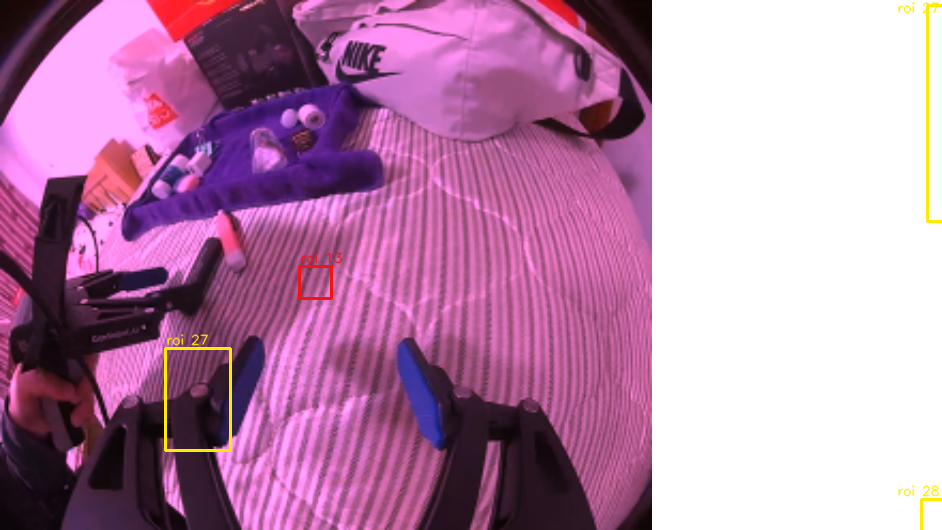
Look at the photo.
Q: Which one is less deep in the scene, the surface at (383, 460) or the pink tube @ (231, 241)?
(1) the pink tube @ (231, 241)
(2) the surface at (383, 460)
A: (2)
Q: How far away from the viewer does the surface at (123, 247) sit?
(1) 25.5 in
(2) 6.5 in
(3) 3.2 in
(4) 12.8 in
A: (4)
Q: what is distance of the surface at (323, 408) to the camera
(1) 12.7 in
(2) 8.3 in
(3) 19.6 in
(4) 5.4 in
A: (4)
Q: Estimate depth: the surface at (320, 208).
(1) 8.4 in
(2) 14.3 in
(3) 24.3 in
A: (1)
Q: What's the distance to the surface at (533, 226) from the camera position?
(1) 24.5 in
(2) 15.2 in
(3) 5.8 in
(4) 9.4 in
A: (3)
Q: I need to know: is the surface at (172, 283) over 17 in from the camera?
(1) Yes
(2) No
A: (2)
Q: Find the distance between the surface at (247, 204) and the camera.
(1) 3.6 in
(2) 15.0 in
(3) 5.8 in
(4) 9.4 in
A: (4)
